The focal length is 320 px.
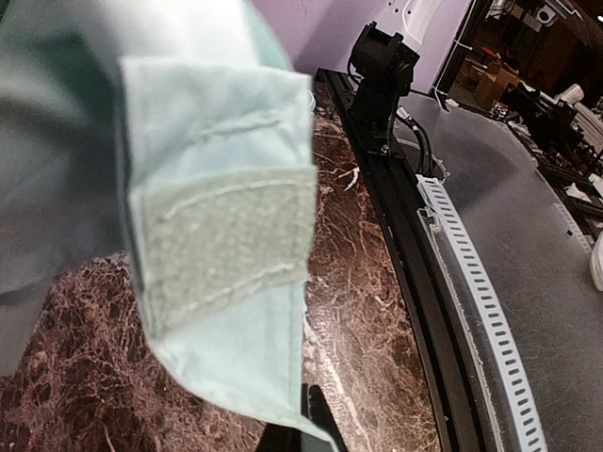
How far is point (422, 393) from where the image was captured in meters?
0.084

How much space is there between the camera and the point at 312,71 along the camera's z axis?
63.5 centimetres

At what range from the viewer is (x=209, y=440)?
6.82 inches

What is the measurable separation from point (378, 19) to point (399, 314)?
39.0cm

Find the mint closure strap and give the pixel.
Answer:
(227, 236)

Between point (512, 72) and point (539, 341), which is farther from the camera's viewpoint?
point (512, 72)

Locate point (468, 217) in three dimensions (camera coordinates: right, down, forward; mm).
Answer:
(234, -14, 389)

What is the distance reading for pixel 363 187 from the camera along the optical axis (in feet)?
1.243

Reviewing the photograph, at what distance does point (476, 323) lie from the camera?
276 mm

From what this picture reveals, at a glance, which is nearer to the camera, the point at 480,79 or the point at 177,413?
the point at 177,413

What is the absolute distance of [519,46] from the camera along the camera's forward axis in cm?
297.3

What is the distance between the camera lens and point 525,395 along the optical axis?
0.749 ft

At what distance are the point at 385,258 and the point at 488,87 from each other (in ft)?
12.761

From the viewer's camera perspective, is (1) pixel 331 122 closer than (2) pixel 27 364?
No

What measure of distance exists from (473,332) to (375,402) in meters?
0.128

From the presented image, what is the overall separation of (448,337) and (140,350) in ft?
0.848

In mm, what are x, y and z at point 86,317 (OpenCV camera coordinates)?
(-158, 69, 204)

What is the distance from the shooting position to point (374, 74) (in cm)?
39.6
